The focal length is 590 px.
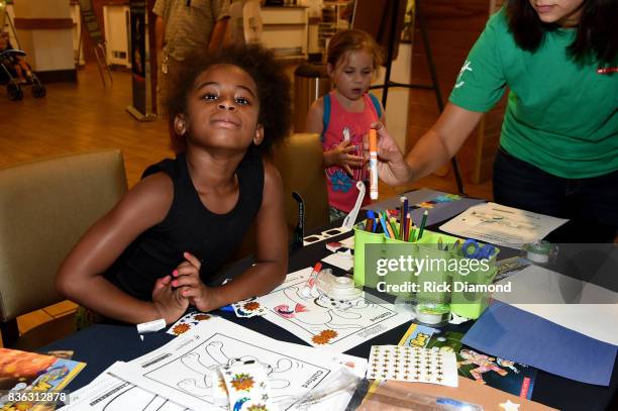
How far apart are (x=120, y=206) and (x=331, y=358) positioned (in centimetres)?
52

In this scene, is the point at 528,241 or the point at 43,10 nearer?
the point at 528,241

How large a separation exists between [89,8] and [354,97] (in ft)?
19.7

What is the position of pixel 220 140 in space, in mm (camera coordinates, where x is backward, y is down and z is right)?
(-1206, -132, -180)

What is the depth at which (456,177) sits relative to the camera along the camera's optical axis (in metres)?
3.74

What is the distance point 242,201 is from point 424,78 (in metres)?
3.38

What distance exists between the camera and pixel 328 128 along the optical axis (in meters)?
2.38

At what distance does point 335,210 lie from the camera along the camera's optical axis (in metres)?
2.28

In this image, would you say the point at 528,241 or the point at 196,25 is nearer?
the point at 528,241

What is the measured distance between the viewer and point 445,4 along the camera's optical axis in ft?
13.7

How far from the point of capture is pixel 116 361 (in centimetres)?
91

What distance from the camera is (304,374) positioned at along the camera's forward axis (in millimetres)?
876

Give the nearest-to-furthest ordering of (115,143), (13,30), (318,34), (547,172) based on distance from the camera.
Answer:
(547,172)
(115,143)
(13,30)
(318,34)

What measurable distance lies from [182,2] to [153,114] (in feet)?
7.48

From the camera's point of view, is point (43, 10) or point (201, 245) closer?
point (201, 245)

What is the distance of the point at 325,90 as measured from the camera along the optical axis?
4891 mm

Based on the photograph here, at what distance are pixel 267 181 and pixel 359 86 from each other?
3.63 feet

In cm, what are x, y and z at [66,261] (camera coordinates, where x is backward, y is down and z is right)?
(-110, 10, -45)

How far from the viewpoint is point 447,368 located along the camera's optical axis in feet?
2.92

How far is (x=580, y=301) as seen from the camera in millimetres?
1144

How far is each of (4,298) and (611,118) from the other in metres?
1.57

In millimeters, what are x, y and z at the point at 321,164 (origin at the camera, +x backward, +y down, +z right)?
(-2014, -141, 43)

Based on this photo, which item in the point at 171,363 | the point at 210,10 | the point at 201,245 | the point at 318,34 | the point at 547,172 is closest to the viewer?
the point at 171,363
